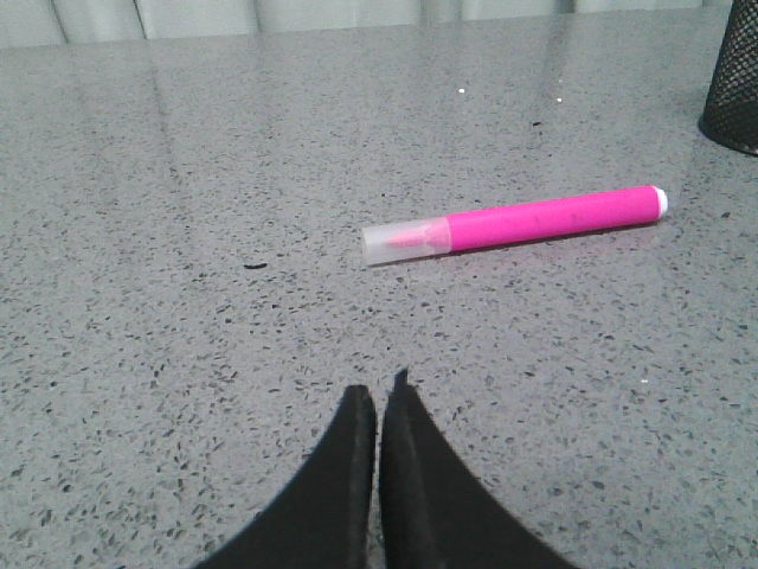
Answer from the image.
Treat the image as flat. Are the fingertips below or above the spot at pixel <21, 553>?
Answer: above
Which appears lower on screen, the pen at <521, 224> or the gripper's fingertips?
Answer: the gripper's fingertips
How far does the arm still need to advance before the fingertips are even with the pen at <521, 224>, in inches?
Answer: 5.0 in
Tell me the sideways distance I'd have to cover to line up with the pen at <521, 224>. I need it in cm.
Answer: 6.0 cm right
